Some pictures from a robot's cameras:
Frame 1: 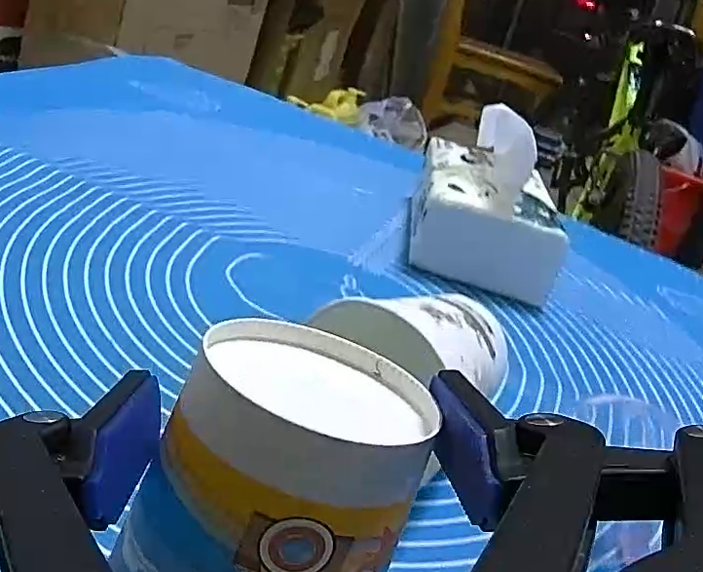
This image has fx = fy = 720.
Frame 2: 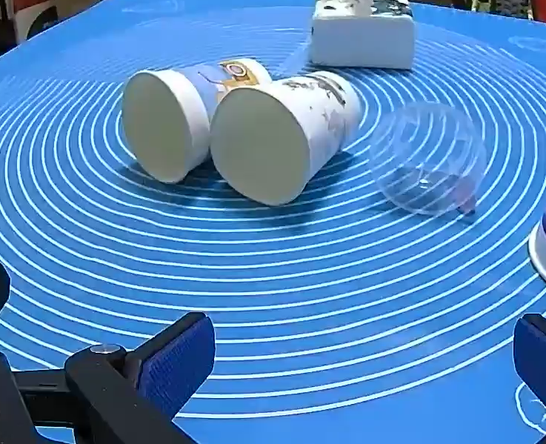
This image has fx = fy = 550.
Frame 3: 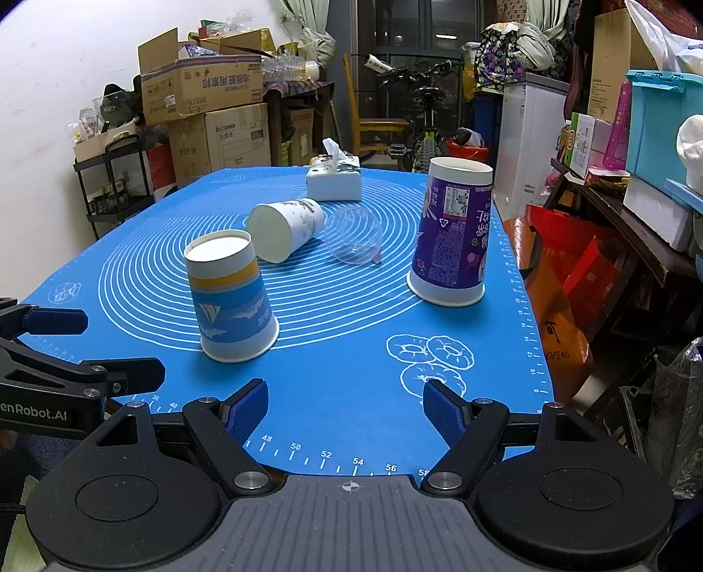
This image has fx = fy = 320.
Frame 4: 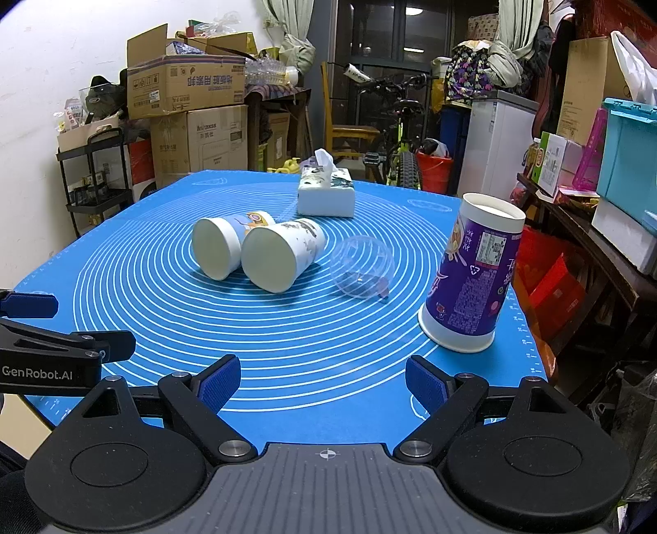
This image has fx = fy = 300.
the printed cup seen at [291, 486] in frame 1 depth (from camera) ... 11.0 centimeters
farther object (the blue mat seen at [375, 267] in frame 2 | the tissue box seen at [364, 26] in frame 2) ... The tissue box
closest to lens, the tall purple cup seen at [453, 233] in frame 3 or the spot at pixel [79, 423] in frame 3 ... The spot at pixel [79, 423] in frame 3
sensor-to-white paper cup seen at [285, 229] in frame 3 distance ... 33.2 centimeters
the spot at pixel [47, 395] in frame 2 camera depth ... 8.8 centimeters
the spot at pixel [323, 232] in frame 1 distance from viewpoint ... 43.8 centimeters
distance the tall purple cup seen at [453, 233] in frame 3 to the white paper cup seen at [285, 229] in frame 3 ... 17.1 centimeters
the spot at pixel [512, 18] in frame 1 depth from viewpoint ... 291.1 centimeters
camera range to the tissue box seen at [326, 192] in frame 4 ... 45.3 centimeters
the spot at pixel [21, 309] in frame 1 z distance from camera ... 27.5 centimeters
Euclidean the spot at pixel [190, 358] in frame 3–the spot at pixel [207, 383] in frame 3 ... 3.5 centimeters
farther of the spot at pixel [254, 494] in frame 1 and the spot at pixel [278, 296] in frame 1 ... The spot at pixel [278, 296] in frame 1
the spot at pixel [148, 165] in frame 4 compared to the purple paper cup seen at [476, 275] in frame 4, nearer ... The purple paper cup seen at [476, 275] in frame 4
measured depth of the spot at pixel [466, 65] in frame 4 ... 148.4 centimeters
